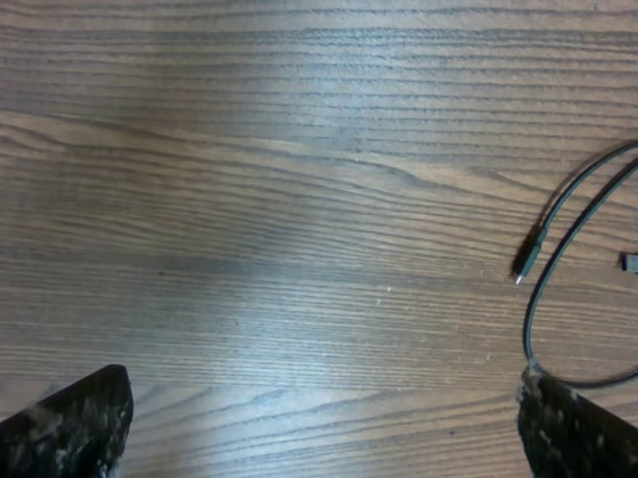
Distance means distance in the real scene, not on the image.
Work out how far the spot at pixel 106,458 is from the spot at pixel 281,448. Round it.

25 cm

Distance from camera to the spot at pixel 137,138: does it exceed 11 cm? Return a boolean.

true

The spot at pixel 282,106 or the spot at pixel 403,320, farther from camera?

the spot at pixel 403,320

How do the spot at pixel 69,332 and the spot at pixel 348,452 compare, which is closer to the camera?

the spot at pixel 69,332

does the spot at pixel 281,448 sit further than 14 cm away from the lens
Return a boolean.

true

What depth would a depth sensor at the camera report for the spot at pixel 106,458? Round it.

9 cm

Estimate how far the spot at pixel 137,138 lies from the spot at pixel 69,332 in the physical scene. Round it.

13 cm

